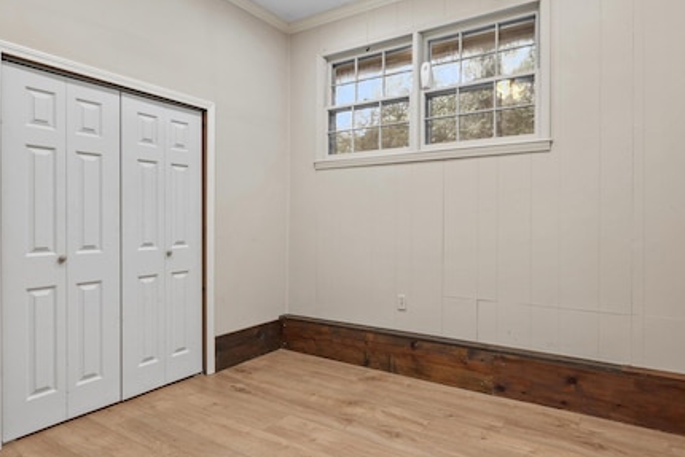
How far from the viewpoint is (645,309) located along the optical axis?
2.24 m

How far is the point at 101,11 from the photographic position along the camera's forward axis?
265cm

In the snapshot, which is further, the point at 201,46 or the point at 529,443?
the point at 201,46

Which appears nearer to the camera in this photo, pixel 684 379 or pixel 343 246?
pixel 684 379

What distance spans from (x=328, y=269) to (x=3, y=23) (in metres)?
2.58

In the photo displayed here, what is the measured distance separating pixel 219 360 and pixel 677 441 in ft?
9.98

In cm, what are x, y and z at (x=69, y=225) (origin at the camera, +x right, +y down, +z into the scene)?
(-157, -2, 253)

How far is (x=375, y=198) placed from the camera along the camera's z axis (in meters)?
3.38

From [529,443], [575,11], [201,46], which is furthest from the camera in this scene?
[201,46]

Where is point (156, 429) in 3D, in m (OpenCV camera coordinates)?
(-1.03, 1.13, 2.42)

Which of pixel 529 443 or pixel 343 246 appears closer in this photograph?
pixel 529 443

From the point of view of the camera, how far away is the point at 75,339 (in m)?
2.57

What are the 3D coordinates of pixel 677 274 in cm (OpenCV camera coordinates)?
(193, 26, 215)

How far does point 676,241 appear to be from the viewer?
2.15 meters

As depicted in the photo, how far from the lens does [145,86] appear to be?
2858 mm

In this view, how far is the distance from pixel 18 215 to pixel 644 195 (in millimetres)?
3505

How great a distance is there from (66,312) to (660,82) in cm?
371

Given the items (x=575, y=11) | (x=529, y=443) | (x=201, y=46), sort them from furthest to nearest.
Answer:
(x=201, y=46) > (x=575, y=11) > (x=529, y=443)

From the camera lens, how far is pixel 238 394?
9.42 feet

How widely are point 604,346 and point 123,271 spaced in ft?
10.2

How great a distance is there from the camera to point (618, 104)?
7.57ft

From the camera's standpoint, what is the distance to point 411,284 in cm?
317

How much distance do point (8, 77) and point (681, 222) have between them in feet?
12.3
